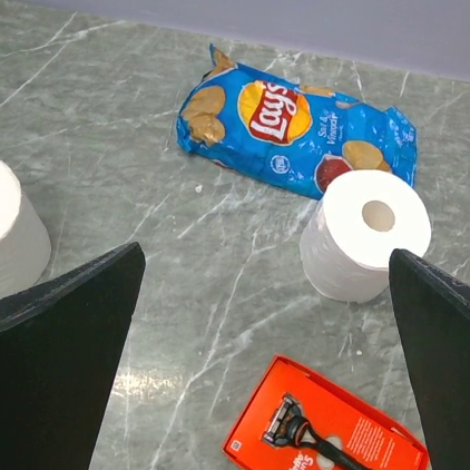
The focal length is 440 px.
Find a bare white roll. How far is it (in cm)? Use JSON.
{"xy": [370, 214], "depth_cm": 43.8}
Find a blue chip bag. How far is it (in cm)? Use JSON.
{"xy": [284, 133], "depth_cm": 53.3}
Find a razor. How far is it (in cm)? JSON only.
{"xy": [291, 430], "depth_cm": 39.3}
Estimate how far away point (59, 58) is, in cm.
57.2
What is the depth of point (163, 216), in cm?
49.0
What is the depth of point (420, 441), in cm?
40.3
